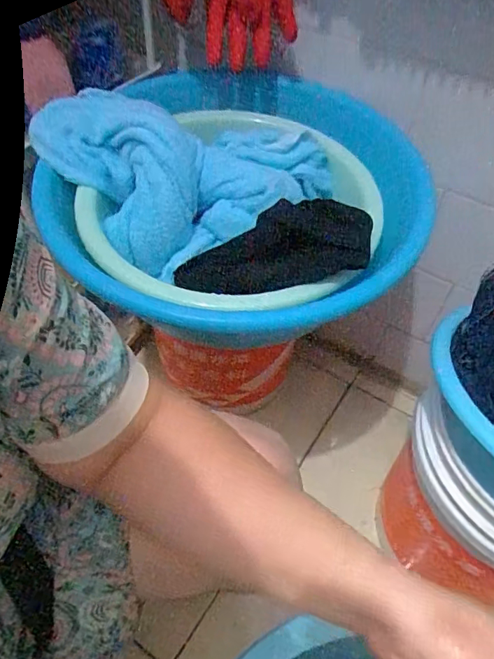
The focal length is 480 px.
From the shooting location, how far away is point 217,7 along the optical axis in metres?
0.67

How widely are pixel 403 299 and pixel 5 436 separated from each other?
2.350 ft

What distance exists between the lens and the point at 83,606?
1.305 ft

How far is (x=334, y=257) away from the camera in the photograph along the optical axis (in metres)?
0.51

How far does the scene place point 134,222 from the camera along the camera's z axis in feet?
1.84

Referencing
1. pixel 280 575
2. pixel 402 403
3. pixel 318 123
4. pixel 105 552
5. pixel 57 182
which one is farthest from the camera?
pixel 402 403

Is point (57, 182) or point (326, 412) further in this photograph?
point (326, 412)

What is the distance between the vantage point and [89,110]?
0.58 metres

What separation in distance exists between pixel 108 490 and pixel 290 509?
0.415 ft

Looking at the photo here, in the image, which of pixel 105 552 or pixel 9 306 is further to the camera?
pixel 105 552

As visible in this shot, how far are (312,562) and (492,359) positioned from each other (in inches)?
14.19

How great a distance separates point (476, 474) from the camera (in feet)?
1.66

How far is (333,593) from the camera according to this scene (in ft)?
0.95

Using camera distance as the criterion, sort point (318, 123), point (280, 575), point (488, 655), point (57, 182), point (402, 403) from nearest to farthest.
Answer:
point (488, 655) → point (280, 575) → point (57, 182) → point (318, 123) → point (402, 403)

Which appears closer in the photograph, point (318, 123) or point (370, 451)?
point (318, 123)

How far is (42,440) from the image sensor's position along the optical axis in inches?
11.99

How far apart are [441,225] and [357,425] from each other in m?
0.45

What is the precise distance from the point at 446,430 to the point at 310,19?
0.54 m

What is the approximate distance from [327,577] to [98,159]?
493mm

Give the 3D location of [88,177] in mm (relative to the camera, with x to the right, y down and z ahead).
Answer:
(-186, -178, 568)

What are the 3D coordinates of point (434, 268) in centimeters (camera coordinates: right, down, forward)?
(30.6, -10.0, 79.3)

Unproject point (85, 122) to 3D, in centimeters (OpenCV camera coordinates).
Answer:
(-18.9, -24.2, 56.7)

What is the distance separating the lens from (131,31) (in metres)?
0.70
